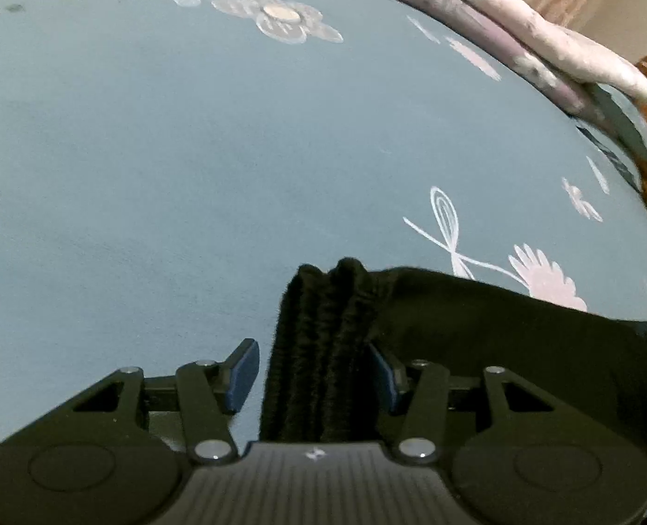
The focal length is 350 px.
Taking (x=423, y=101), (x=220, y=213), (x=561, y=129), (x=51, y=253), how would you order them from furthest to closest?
(x=561, y=129) > (x=423, y=101) > (x=220, y=213) > (x=51, y=253)

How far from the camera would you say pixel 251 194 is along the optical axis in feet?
0.673

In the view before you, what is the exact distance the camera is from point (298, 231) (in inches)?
8.04

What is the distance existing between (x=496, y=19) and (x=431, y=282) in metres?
0.981

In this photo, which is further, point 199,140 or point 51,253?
point 199,140

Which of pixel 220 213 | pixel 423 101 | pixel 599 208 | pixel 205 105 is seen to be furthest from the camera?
pixel 599 208

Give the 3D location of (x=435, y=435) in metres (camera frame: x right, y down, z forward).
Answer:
(0.025, 0.037, 0.066)

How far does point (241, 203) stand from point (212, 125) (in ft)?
0.241

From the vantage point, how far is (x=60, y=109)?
0.182 metres

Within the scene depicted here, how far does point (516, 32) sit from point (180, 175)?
1041 mm

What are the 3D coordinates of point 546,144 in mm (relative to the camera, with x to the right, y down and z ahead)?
(416, -220, 520)

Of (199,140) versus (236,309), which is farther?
(199,140)

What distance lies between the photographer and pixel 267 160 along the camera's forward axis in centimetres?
22.4

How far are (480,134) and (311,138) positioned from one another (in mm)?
260

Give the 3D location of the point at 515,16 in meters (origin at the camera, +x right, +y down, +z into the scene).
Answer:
(0.550, -0.697, 0.679)

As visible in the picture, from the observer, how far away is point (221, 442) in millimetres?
62

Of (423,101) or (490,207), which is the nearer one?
(490,207)

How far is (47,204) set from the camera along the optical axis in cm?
15.0

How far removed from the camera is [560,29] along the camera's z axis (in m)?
0.793

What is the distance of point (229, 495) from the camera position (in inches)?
1.87

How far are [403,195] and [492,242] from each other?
0.312ft

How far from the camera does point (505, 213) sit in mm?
315

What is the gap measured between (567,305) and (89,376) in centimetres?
39.2
